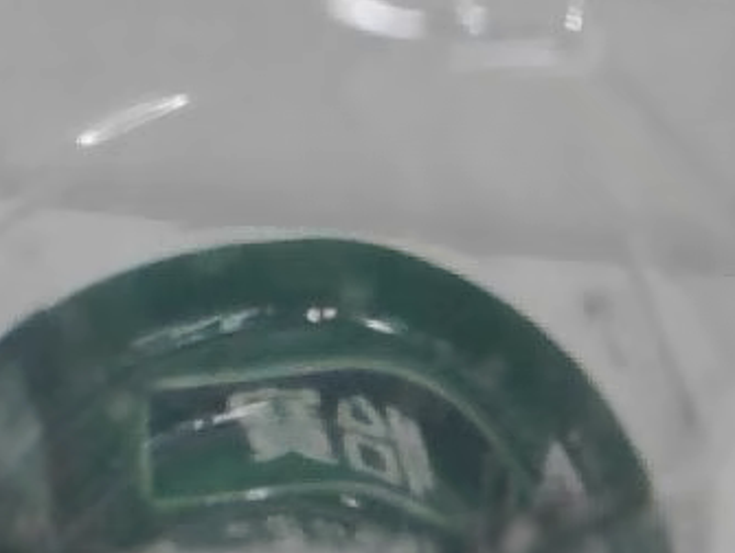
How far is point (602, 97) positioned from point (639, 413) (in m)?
0.117

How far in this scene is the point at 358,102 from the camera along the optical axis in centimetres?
39.3

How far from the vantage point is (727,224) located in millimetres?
417

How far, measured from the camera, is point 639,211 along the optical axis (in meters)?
0.416

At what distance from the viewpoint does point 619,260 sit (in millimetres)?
408

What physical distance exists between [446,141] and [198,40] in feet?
0.319

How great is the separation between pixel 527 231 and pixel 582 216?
0.021 metres

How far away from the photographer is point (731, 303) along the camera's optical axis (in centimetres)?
39.1

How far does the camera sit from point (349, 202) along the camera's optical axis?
0.417 m

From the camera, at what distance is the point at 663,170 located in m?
0.405

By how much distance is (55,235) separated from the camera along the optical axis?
0.379 meters

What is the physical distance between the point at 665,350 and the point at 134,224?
0.622ft

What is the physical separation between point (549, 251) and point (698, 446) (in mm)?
108

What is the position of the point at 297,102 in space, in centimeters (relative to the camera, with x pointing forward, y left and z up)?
(39.3, 2.6, 6.4)

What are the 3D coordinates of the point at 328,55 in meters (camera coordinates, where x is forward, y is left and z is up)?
(0.383, 0.014, 0.078)

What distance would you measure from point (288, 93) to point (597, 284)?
5.15 inches

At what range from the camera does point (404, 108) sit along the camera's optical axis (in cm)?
39.4

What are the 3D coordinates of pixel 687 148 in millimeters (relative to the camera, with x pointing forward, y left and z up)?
(399, -114, 46)
